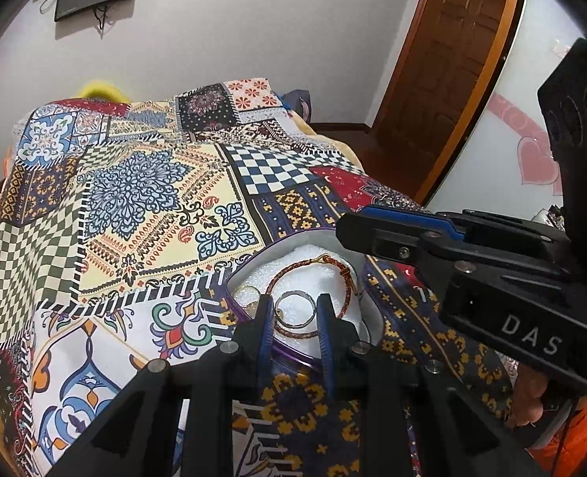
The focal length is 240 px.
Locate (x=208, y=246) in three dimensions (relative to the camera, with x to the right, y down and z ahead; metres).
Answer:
(-0.070, 0.006, 0.190)

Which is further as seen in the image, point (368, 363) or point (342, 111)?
point (342, 111)

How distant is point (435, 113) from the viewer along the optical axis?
135.1 centimetres

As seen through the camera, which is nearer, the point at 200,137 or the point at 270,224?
the point at 270,224

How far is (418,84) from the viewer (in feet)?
4.540

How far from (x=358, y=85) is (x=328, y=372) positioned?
2.060 meters

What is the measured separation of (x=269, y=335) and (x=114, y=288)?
0.463 feet

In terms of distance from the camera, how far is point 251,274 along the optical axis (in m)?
0.154

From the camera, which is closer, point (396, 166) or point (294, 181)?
point (294, 181)

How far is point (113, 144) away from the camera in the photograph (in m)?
0.324

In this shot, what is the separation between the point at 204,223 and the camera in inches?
7.95

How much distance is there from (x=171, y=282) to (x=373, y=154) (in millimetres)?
1931

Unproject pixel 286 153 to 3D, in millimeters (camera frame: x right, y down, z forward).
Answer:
(-11, -125, 341)

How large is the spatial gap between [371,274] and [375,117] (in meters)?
2.127

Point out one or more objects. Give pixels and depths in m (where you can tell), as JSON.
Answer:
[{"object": "patchwork bedspread", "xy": [139, 208], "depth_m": 0.193}, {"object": "red-and-gold cord bracelet", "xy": [347, 278]}, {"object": "thin silver hoop", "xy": [296, 308]}, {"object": "purple heart-shaped box", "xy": [369, 303], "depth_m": 0.145}]

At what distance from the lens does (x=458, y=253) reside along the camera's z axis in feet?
0.208

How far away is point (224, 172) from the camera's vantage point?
0.802 feet

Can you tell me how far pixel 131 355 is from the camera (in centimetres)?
12.2
